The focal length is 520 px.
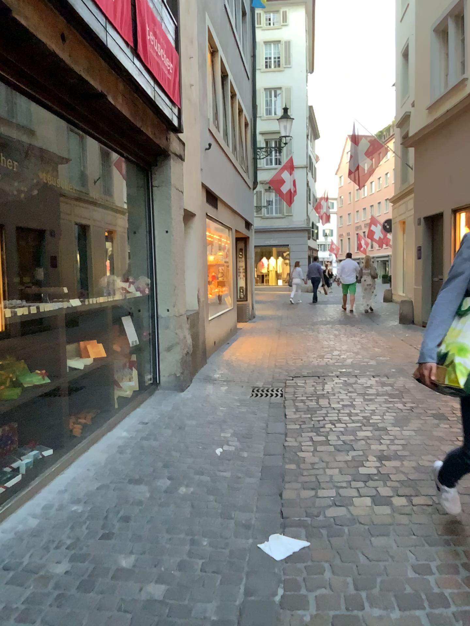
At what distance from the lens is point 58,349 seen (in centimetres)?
352

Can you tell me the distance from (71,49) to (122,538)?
2754mm

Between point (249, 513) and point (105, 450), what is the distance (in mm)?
1376

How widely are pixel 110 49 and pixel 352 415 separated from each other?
3.44 metres

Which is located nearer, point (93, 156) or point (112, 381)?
point (93, 156)

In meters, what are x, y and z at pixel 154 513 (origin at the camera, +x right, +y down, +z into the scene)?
(-0.43, 1.12, 2.83)

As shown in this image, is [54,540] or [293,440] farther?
[293,440]

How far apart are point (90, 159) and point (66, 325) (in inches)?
57.1

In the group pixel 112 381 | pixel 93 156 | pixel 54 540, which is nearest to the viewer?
pixel 54 540

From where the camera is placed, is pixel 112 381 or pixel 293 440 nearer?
pixel 293 440

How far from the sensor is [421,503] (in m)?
2.87

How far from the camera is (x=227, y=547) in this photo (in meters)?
2.49

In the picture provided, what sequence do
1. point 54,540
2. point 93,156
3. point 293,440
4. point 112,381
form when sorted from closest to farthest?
point 54,540 < point 293,440 < point 93,156 < point 112,381

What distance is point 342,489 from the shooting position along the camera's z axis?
10.2 feet

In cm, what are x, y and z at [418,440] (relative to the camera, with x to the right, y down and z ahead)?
(136, 99, 387)

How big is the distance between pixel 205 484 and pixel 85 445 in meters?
1.07

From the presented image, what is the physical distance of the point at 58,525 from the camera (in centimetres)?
268

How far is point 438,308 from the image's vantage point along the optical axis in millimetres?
2256

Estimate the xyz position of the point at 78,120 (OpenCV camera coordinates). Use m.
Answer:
(-1.15, -1.38, 3.87)

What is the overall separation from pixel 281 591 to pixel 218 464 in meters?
1.47

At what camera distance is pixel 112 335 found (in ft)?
15.3

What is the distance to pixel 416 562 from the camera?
2.30 m

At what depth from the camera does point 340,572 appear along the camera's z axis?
2.26 meters
